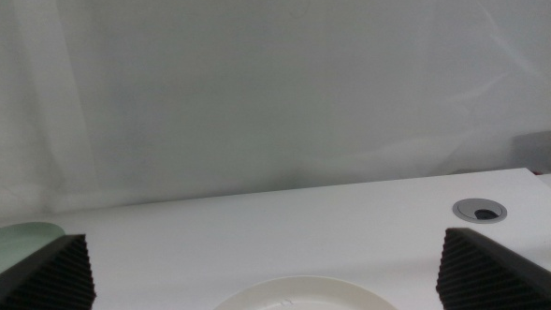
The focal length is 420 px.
As shown by the wrist cam, the gripper reaches the white bowl at x=298, y=302 in aim by moving down.
Relative to my fingers, the white bowl at x=298, y=302 is on my right.
Looking down the gripper's axis, the fingertips are behind the white bowl at x=298, y=302 by 8.6 in.
